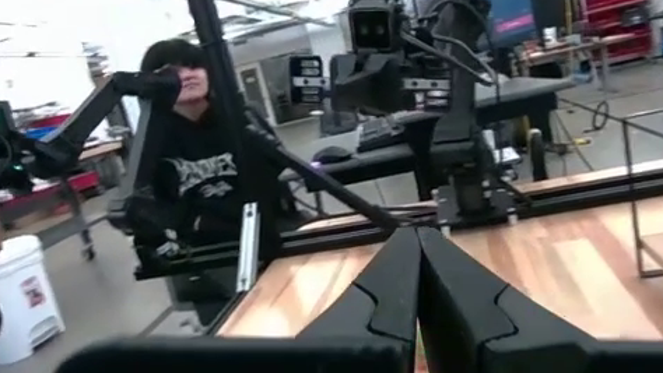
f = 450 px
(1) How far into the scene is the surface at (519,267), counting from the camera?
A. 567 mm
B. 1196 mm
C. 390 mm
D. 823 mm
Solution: A
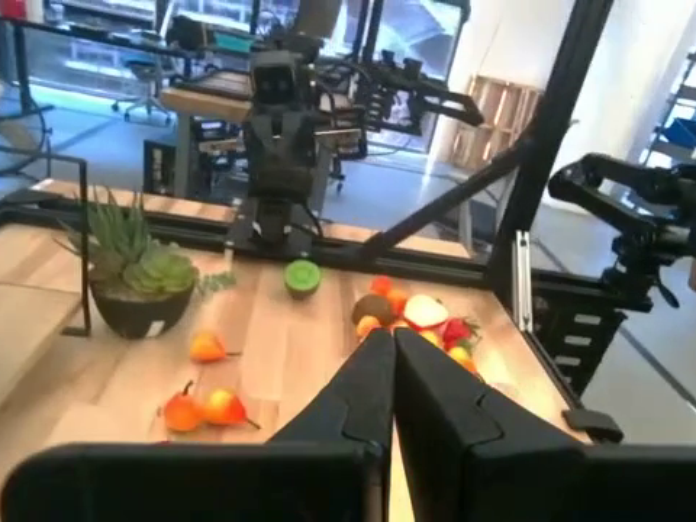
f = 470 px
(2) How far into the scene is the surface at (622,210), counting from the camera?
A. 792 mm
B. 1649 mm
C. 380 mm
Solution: A
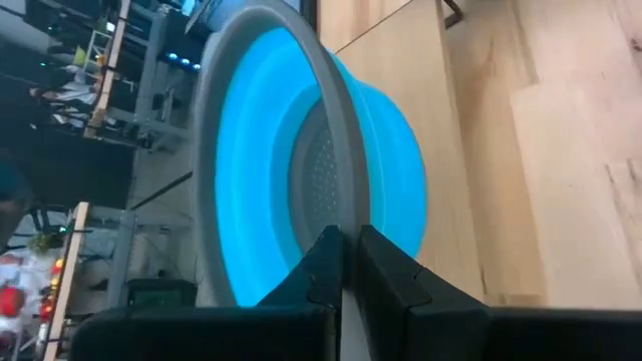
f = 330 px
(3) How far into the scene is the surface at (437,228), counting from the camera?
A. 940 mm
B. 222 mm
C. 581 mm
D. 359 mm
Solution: B
